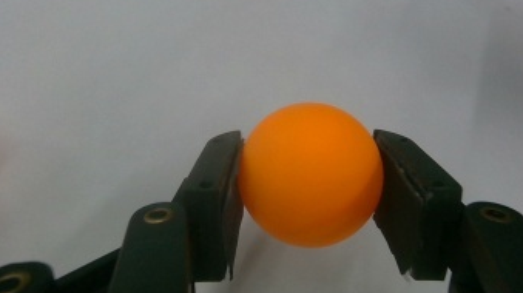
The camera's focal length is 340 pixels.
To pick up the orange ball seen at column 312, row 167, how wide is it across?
3.3 centimetres.

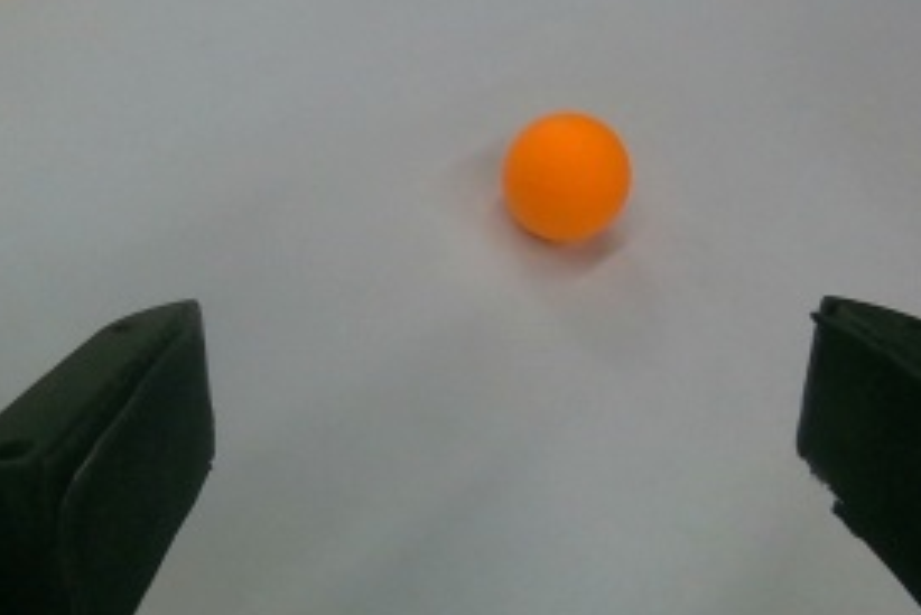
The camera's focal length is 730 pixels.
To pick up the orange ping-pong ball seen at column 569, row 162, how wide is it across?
3.8 centimetres.

